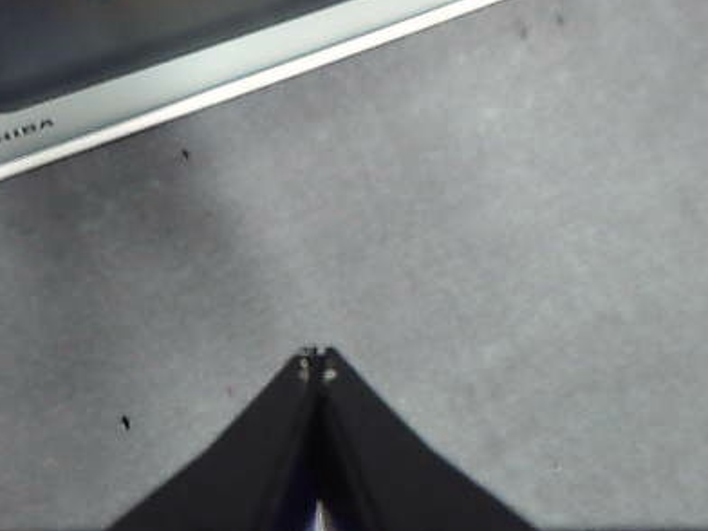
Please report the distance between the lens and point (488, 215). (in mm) Approx. 393 millimeters.
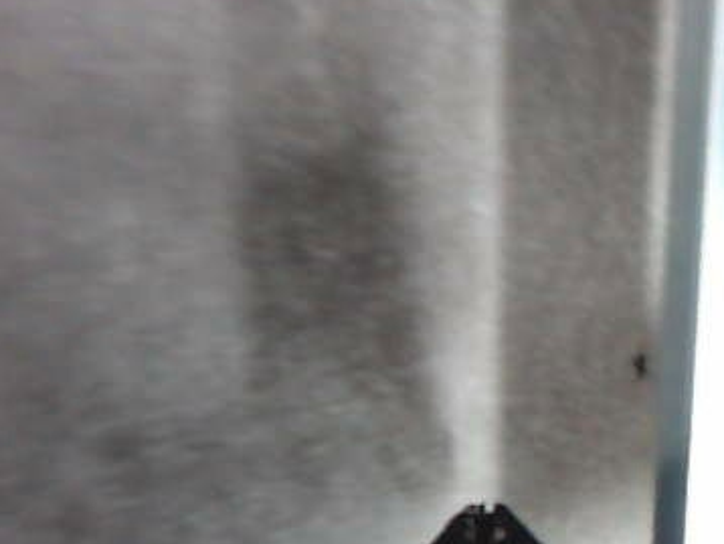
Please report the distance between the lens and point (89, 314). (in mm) Approx. 113 millimeters.
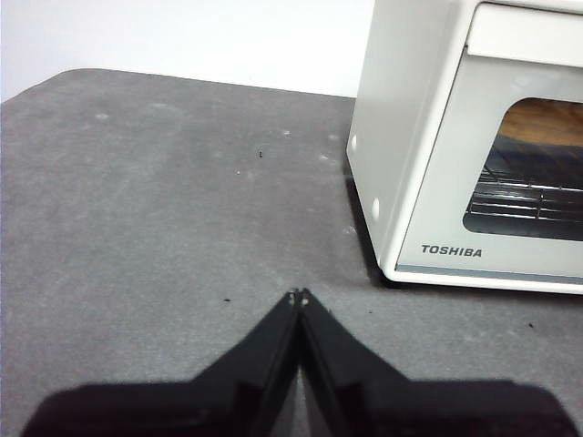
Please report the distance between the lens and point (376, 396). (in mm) Approx. 54 millimeters.
